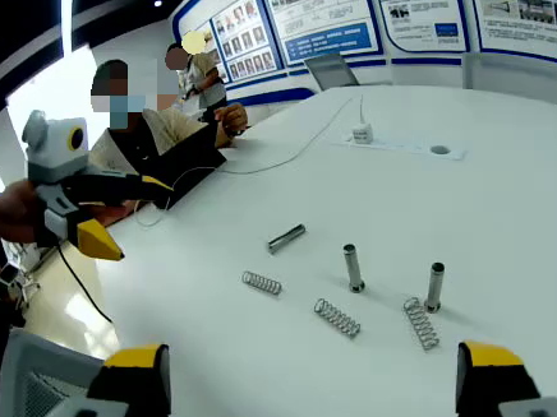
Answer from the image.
(1) Tell me the distance between the camera and the point at (231, 33).
Solution: 296.2 centimetres, roughly.
(2) Depth of the spring located at (336, 318) from the viewer?
Solution: 22.9 centimetres, roughly.
(3) Does the pins located at (351, 268) lie beyond 10 centimetres of the camera?
Solution: Yes.
(4) Quick one: depth of the point at (511, 174)?
Solution: I'd say 30.7 centimetres.
(5) the point at (198, 114) further from lens than the point at (404, 407)
Solution: Yes.
(6) What is the direct line distance between the point at (511, 174) and the spring located at (336, 318)?
Solution: Roughly 36.3 centimetres in a straight line.
(7) Between the point at (478, 223) and the point at (340, 373), which is nearer the lens?
Solution: That's the point at (340, 373).
